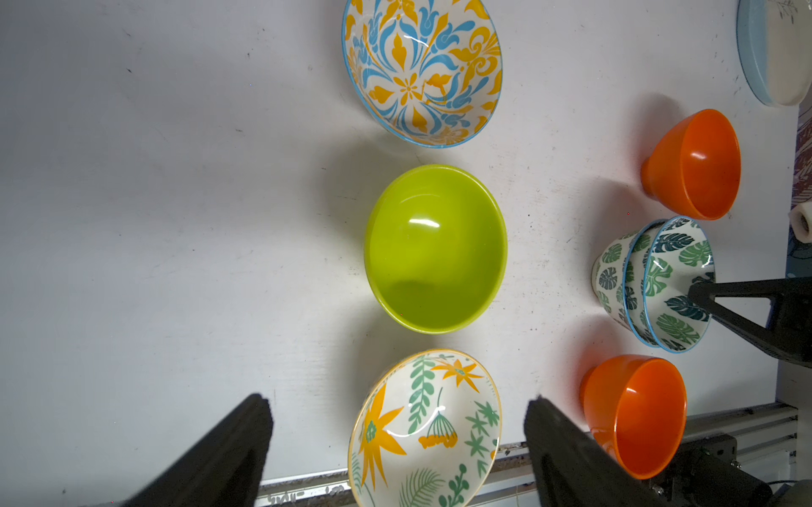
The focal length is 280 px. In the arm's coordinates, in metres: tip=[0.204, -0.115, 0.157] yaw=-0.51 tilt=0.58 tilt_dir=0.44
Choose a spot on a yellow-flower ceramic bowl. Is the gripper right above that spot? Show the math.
Yellow-flower ceramic bowl: pixel (426, 432)
Where the gripper would land: (338, 312)
Gap right in the image ≈ 0.076 m
Gap up in the image ≈ -0.105 m
Image right, in the arm's axes = (cos(yaw), sin(yaw)) = (cos(-0.51), sin(-0.51)) = (0.873, -0.488)
Image up, in the arm's axes = (-sin(yaw), cos(yaw)) = (0.488, 0.873)
Move = gap right × image right + gap up × image up = 0.076 × (0.873, -0.488) + (-0.105) × (0.488, 0.873) = (0.015, -0.129) m
New position = tip + move = (0.204, -0.115) + (0.015, -0.129) = (0.219, -0.244) m
Distance to move = √(0.015² + (-0.129)²) = 0.130 m
Lined up (within 0.02 m)? 0.130 ≥ 0.02, so no
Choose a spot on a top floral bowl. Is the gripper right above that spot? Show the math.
Top floral bowl: pixel (421, 48)
Where the gripper would land: (338, 312)
Gap right in the image ≈ 0.069 m
Gap up in the image ≈ 0.208 m
Image right, in the arm's axes = (cos(yaw), sin(yaw)) = (cos(-0.51), sin(-0.51)) = (0.873, -0.488)
Image up, in the arm's axes = (-sin(yaw), cos(yaw)) = (0.488, 0.873)
Move = gap right × image right + gap up × image up = 0.069 × (0.873, -0.488) + 0.208 × (0.488, 0.873) = (0.162, 0.148) m
New position = tip + move = (0.204, -0.115) + (0.162, 0.148) = (0.366, 0.033) m
Distance to move = √(0.162² + 0.148²) = 0.219 m
Lined up (within 0.02 m)? 0.219 ≥ 0.02, so no
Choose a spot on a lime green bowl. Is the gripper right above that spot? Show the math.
Lime green bowl: pixel (435, 245)
Where the gripper would land: (338, 312)
Gap right in the image ≈ 0.080 m
Gap up in the image ≈ 0.051 m
Image right, in the arm's axes = (cos(yaw), sin(yaw)) = (cos(-0.51), sin(-0.51)) = (0.873, -0.488)
Image up, in the arm's axes = (-sin(yaw), cos(yaw)) = (0.488, 0.873)
Move = gap right × image right + gap up × image up = 0.080 × (0.873, -0.488) + 0.051 × (0.488, 0.873) = (0.095, 0.005) m
New position = tip + move = (0.204, -0.115) + (0.095, 0.005) = (0.299, -0.110) m
Distance to move = √(0.095² + 0.005²) = 0.095 m
Lined up (within 0.02 m)? 0.095 ≥ 0.02, so no
